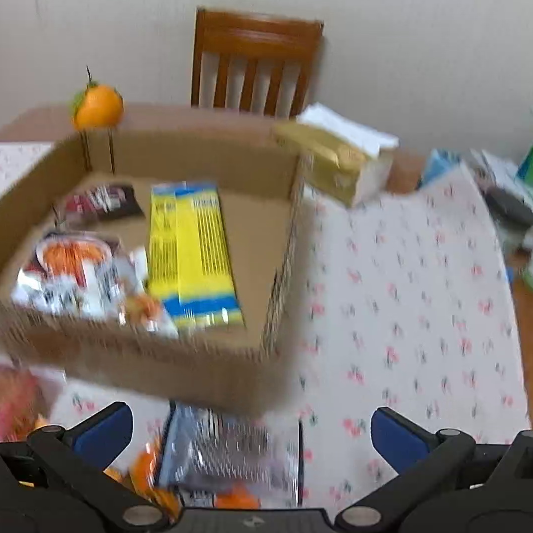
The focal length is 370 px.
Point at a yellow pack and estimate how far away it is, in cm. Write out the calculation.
Pixel: (189, 258)
Edges: (149, 263), (227, 248)
Span in pixels = sqrt((227 - 149)^2 + (263 - 248)^2) = 79 px
Actual span: about 6.4 cm
Distance = focal length * actual span / span in pixels = 370 * 6.4 / 79 = 30.0 cm
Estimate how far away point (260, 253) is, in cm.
32.6
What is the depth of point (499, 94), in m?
0.87
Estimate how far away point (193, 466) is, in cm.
20.9
